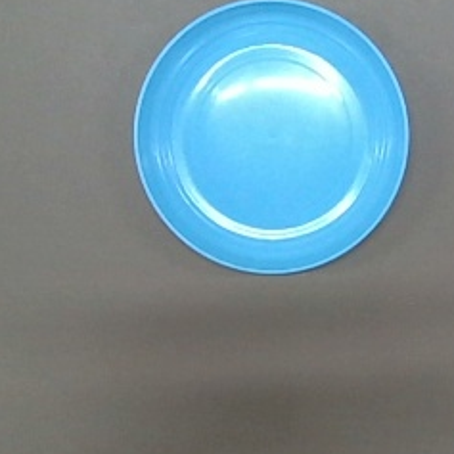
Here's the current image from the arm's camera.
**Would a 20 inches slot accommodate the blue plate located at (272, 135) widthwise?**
yes

